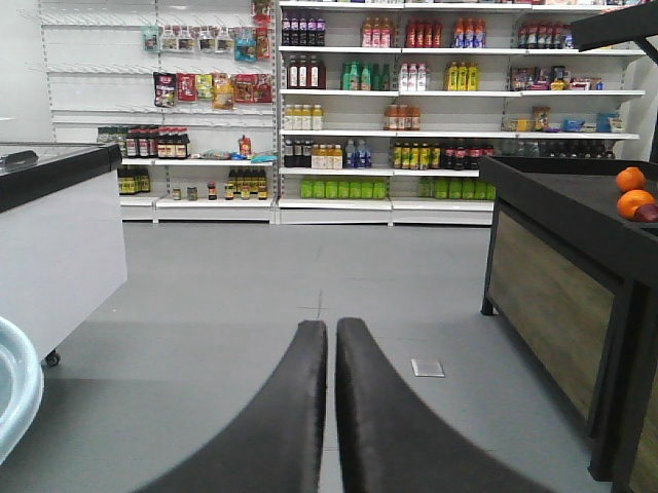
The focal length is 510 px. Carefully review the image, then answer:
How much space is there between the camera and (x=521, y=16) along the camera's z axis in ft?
12.41

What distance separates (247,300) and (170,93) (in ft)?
7.22

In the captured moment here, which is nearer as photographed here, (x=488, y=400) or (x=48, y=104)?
(x=488, y=400)

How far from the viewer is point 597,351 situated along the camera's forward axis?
4.530 feet

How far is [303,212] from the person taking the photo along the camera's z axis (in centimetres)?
393.4

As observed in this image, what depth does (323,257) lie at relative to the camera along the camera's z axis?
126.46 inches

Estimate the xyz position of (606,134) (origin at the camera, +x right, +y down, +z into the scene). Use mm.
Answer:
(2079, -712, 3792)

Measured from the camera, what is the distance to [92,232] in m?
1.62

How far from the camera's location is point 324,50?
3715 mm

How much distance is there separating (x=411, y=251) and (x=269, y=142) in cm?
155.5

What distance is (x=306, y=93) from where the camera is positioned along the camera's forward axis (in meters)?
3.97

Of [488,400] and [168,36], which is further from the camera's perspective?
[168,36]

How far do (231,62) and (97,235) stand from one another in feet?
8.86

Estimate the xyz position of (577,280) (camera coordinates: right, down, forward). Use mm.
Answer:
(733, 149, 1489)

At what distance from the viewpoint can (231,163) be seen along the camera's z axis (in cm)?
390.1

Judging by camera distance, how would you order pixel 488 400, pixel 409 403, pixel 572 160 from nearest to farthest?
pixel 409 403 → pixel 488 400 → pixel 572 160

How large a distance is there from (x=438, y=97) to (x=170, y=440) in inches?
127.49

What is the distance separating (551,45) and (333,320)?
2.76 m

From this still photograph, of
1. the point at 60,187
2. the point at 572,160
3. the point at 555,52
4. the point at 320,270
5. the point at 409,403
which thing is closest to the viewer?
the point at 409,403

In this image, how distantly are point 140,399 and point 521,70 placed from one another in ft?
11.59

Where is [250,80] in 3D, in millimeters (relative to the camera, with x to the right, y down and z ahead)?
(-589, -1175, 4007)

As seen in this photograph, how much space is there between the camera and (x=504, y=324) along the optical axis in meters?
2.33

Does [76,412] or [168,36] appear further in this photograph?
[168,36]
